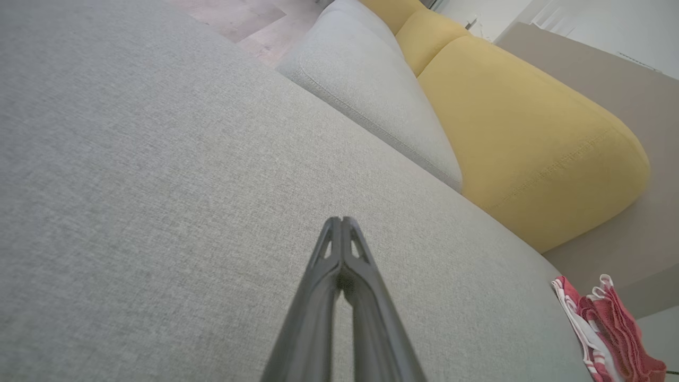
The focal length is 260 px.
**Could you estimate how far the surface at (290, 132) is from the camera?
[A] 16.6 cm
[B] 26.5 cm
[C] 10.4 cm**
B

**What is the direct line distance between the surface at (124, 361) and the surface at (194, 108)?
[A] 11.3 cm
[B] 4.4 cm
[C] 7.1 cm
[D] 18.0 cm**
D

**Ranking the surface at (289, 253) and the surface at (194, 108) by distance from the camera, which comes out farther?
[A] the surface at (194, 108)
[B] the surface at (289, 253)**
A

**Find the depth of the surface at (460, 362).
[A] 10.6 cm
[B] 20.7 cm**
B

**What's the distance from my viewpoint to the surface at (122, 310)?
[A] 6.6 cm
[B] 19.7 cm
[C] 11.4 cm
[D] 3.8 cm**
C

